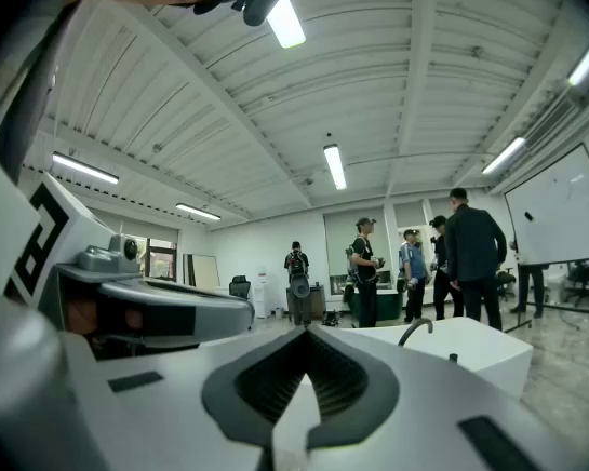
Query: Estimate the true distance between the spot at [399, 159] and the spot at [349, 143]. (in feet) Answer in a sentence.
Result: I'd say 2.8 ft.
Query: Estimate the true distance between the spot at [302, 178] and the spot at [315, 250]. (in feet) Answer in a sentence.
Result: I'd say 6.2 ft.
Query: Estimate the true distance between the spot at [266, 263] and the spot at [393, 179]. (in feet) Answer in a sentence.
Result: I'd say 12.0 ft.
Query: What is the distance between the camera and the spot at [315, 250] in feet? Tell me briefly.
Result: Looks like 13.3 ft.
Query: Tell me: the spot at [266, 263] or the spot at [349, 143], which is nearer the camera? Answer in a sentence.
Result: That's the spot at [349, 143].
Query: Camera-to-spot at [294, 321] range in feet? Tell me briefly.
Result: 10.4 ft or so.
